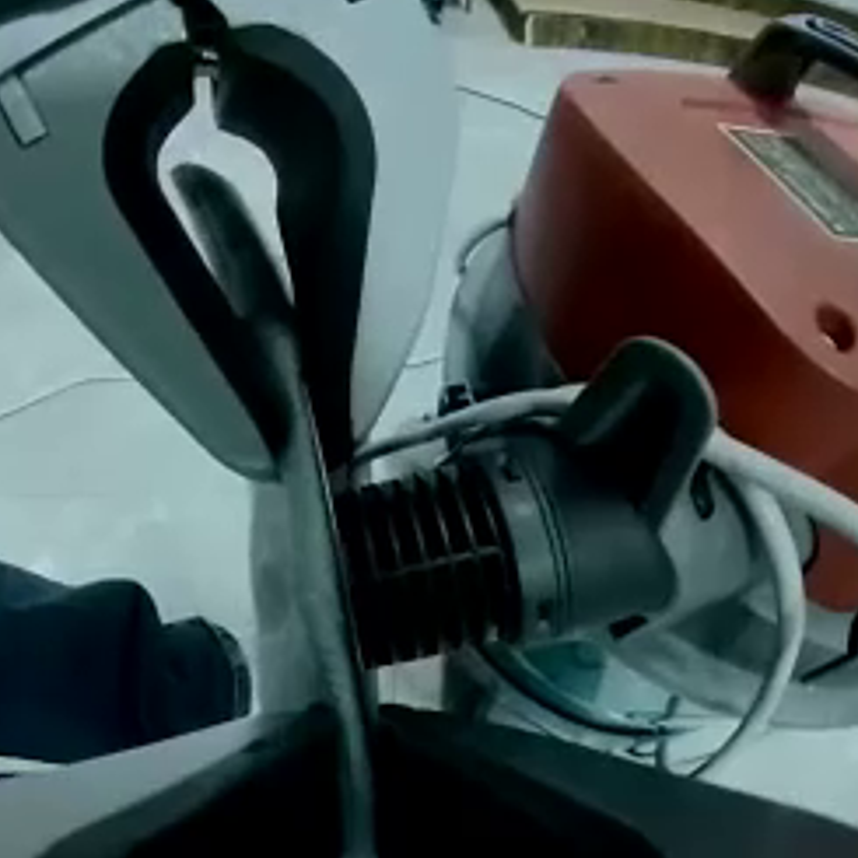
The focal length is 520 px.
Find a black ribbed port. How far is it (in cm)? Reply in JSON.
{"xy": [425, 541], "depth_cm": 12.4}
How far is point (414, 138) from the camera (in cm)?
9.3
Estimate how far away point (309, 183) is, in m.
0.115
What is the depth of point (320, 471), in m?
0.115
